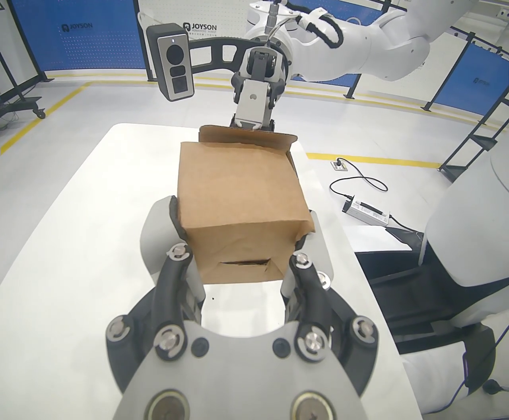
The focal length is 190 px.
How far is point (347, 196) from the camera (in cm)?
134.0
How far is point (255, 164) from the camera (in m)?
0.132
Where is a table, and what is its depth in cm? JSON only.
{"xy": [80, 199], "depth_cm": 37.1}
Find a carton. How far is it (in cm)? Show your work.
Pixel: (238, 199)
Edge pixels: (178, 205), (306, 201)
Size in pixels = sqrt((306 - 178)**2 + (205 - 201)**2) = 128 px
Actual size ~ 7.5 cm
Depth = focal length * actual size / size in pixels = 190 * 7.5 / 128 = 11.1 cm
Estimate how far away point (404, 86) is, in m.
2.711
